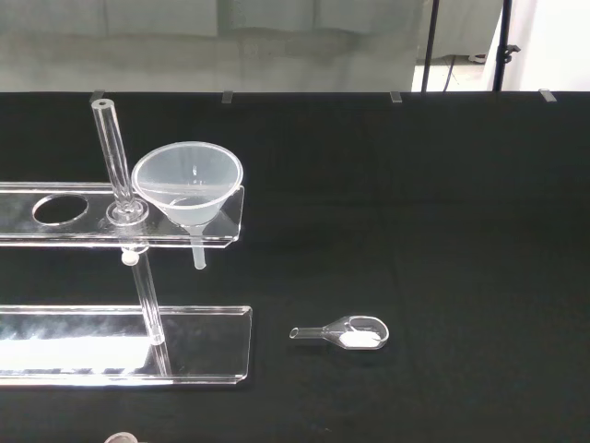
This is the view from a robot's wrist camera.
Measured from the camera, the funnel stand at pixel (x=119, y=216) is 0.482 metres away.
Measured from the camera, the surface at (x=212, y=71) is 1.372 metres away.
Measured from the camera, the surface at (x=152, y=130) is 0.929 metres away.
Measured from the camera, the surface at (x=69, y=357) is 0.590 metres away.
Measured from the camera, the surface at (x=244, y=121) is 0.958 metres away.
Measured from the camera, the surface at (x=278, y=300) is 0.655 metres away.
